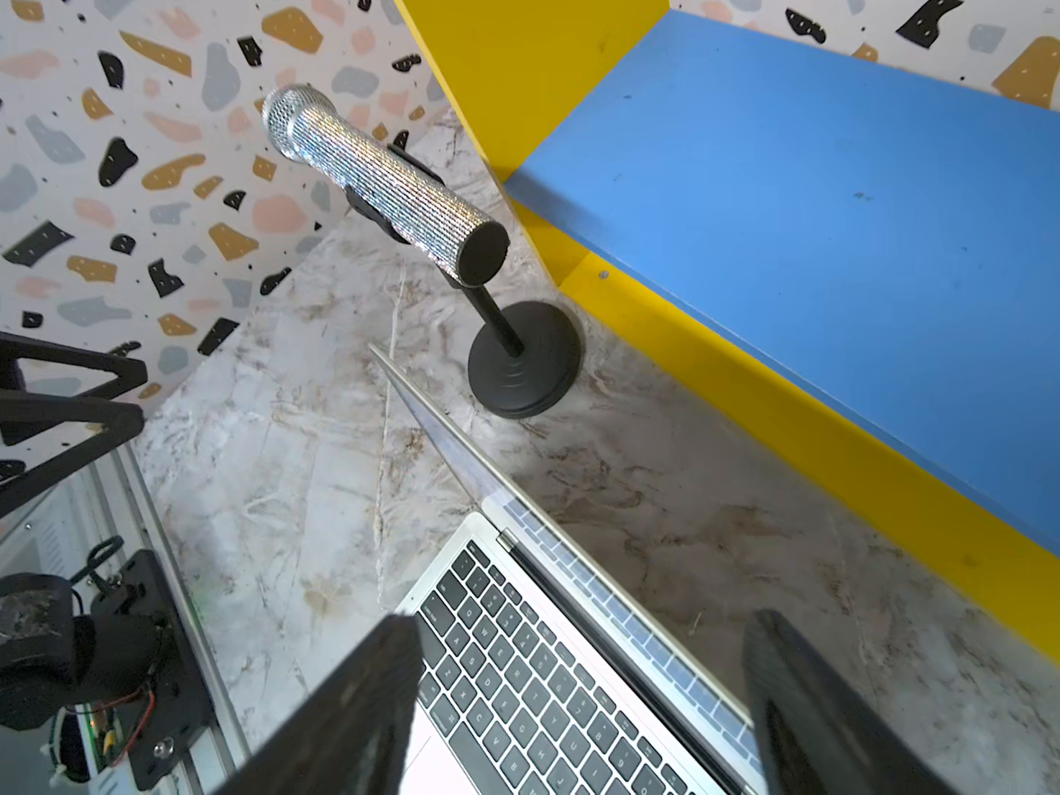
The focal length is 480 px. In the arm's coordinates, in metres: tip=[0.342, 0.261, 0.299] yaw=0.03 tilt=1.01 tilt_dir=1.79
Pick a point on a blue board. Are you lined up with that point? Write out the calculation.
Blue board: pixel (1007, 275)
Where the gripper would land if it went straight down: (652, 647)
Error right in the image ≈ 0.175 m
Error up in the image ≈ 0.149 m
Image right, in the arm's axes = (cos(yaw), sin(yaw)) = (cos(0.03), sin(0.03)) = (1.000, 0.030)
Image up, in the arm's axes = (-sin(yaw), cos(yaw)) = (-0.030, 1.000)
Move = error right × image right + error up × image up = 0.175 × (1.000, 0.030) + 0.149 × (-0.030, 1.000) = (0.171, 0.154) m
New position = tip + move = (0.342, 0.261) + (0.171, 0.154) = (0.513, 0.415) m
Distance to move = √(0.171² + 0.154²) = 0.230 m
Lined up (within 0.02 m)? 0.230 ≥ 0.02, so no
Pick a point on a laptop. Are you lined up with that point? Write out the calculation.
Laptop: pixel (567, 700)
Where the gripper would land if it went straight down: (652, 647)
Error right in the image ≈ -0.096 m
Error up in the image ≈ -0.026 m
Image right, in the arm's axes = (cos(yaw), sin(yaw)) = (cos(0.03), sin(0.03)) = (1.000, 0.030)
Image up, in the arm's axes = (-sin(yaw), cos(yaw)) = (-0.030, 1.000)
Move = error right × image right + error up × image up = -0.096 × (1.000, 0.030) + (-0.026) × (-0.030, 1.000) = (-0.095, -0.029) m
New position = tip + move = (0.342, 0.261) + (-0.095, -0.029) = (0.247, 0.232) m
Distance to move = √((-0.095)² + (-0.029)²) = 0.099 m
Lined up (within 0.02 m)? 0.099 ≥ 0.02, so no
